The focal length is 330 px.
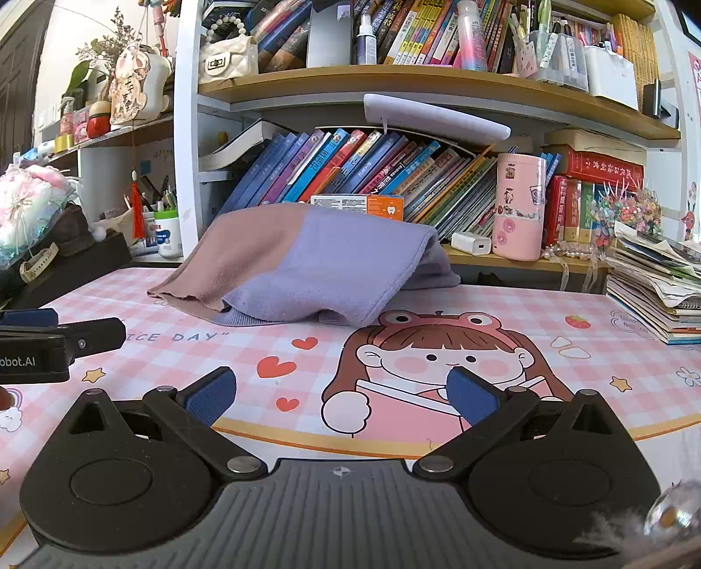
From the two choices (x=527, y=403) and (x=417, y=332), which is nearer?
(x=527, y=403)

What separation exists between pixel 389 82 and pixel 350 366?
443mm

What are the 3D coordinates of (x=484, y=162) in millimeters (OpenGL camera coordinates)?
(245, 219, -484)

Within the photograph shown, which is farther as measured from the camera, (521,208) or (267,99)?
(267,99)

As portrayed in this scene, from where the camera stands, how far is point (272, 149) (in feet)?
1.800

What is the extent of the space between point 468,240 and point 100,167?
90.6 centimetres

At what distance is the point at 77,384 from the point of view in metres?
0.219

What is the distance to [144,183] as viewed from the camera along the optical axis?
0.692m

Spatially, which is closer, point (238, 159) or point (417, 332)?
point (417, 332)

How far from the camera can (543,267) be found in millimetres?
455

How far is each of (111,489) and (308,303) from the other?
0.285 metres

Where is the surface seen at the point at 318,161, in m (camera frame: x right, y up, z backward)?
(-0.037, 0.226, -0.538)

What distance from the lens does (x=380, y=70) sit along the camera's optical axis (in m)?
0.404

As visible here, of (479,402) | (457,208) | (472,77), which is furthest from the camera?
(457,208)

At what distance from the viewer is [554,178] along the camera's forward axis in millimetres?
458

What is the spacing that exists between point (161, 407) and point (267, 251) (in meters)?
0.384

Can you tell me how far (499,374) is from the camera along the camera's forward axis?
25.1 centimetres

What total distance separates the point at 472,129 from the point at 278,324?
36.9cm

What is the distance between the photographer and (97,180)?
666mm

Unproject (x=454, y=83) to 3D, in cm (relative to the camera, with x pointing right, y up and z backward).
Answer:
(18.0, 32.8, -41.6)

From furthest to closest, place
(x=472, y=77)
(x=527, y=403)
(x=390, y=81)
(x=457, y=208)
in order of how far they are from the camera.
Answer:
(x=457, y=208) > (x=390, y=81) > (x=472, y=77) > (x=527, y=403)

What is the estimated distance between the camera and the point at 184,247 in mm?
540

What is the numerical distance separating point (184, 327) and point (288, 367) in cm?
14.6
